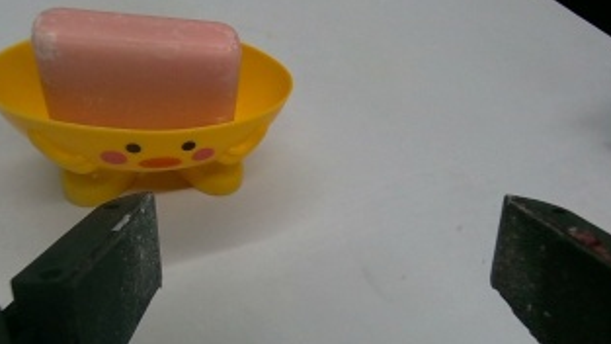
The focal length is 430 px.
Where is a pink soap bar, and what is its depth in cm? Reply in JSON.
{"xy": [139, 71], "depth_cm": 16.1}
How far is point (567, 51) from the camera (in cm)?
43.8
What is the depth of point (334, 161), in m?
0.25
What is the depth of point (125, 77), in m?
0.16
